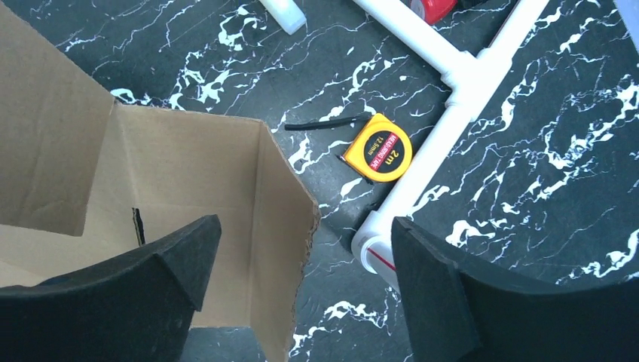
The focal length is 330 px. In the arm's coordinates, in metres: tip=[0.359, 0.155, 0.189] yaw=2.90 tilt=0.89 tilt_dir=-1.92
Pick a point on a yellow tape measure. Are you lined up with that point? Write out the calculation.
Yellow tape measure: at (378, 154)
Spot straight below the gripper: (285, 203)
Offset right in the image ≈ 0.086 m
Offset up in the image ≈ 0.046 m
Image right, in the arm's axes = (cos(yaw), sin(yaw)) = (cos(2.90), sin(2.90)) = (-0.971, 0.239)
Image up, in the arm's axes = (-sin(yaw), cos(yaw)) = (-0.239, -0.971)
Move = offset right × image right + offset up × image up = 0.086 × (-0.971, 0.239) + 0.046 × (-0.239, -0.971) = (-0.095, -0.024) m
Target = tip + move = (0.359, 0.155) + (-0.095, -0.024) = (0.264, 0.131) m
Length of the move = √((-0.095)² + (-0.024)²) = 0.098 m
Lined up (within 0.02 m)? 0.098 ≥ 0.02, so no
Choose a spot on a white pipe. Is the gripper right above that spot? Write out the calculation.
White pipe: at (473, 78)
Spot straight below the gripper: (285, 203)
Offset right in the image ≈ 0.177 m
Offset up in the image ≈ 0.118 m
Image right, in the arm's axes = (cos(yaw), sin(yaw)) = (cos(2.90), sin(2.90)) = (-0.971, 0.239)
Image up, in the arm's axes = (-sin(yaw), cos(yaw)) = (-0.239, -0.971)
Move = offset right × image right + offset up × image up = 0.177 × (-0.971, 0.239) + 0.118 × (-0.239, -0.971) = (-0.200, -0.072) m
Target = tip + move = (0.359, 0.155) + (-0.200, -0.072) = (0.159, 0.083) m
Length of the move = √((-0.200)² + (-0.072)²) = 0.213 m
Lined up (within 0.02 m)? 0.213 ≥ 0.02, so no
